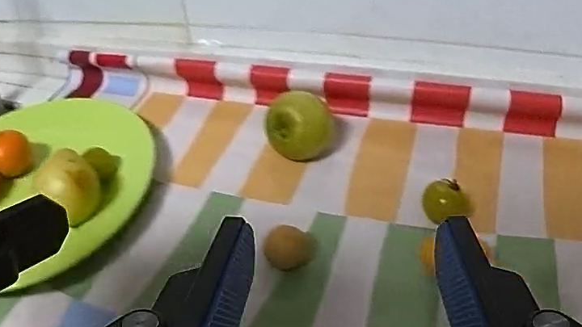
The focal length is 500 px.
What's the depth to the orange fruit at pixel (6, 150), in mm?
325 mm.

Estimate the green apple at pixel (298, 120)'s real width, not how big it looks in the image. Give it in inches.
2.0 in.

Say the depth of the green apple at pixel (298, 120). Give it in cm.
34.2 cm.

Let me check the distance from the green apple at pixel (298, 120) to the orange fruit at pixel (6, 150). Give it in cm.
23.6 cm.

